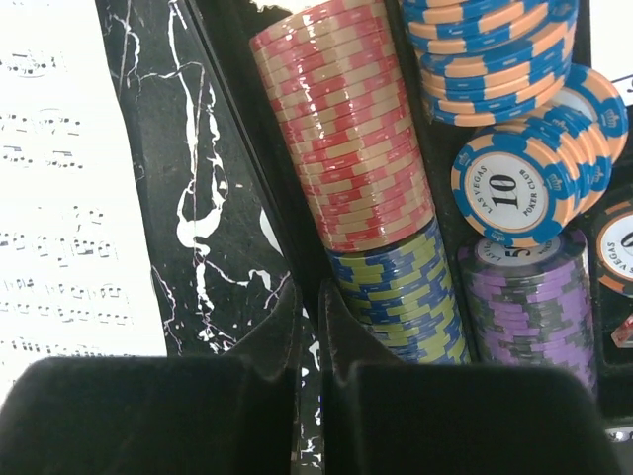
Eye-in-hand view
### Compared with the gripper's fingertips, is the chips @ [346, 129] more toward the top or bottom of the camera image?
The chips @ [346, 129] is nearer the top of the camera image than the gripper's fingertips.

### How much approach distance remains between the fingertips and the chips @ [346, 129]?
Close to 0.9 centimeters.

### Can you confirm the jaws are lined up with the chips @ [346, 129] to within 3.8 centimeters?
No.

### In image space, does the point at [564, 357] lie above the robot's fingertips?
No.

